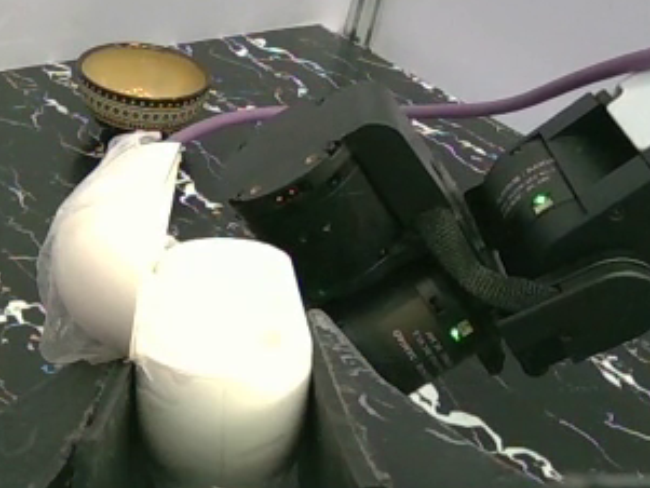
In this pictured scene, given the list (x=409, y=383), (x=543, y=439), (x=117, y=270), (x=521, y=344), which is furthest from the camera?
(x=543, y=439)

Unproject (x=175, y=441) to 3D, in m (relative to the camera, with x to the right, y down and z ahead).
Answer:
(-0.019, 0.026, 0.108)

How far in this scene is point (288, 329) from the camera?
0.11 meters

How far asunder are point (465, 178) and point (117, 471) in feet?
2.30

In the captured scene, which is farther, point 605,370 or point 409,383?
point 605,370

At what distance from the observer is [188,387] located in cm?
10.5

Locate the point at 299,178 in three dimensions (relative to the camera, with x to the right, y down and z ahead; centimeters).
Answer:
(-0.9, -2.2, 28.1)

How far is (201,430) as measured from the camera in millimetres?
106

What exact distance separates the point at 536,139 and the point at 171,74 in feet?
1.46

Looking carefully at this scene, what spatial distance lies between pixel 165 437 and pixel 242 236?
20.45 inches

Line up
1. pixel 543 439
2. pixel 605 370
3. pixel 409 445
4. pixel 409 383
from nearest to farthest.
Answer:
pixel 409 445
pixel 409 383
pixel 543 439
pixel 605 370

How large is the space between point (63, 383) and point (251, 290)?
2.9 cm

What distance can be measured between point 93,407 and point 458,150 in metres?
0.76

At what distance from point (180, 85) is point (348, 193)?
17.92 inches

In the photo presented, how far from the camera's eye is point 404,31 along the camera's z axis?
1050 millimetres

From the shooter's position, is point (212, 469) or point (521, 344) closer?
point (212, 469)

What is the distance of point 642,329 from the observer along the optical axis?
304mm

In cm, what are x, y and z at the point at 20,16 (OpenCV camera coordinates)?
(-28.4, -21.2, 75.2)

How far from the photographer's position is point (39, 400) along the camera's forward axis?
9.5 cm

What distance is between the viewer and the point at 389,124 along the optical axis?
28.5 centimetres

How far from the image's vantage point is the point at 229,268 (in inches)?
4.75

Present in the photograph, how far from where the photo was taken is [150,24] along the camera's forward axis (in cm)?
86.9

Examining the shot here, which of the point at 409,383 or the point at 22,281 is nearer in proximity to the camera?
the point at 409,383
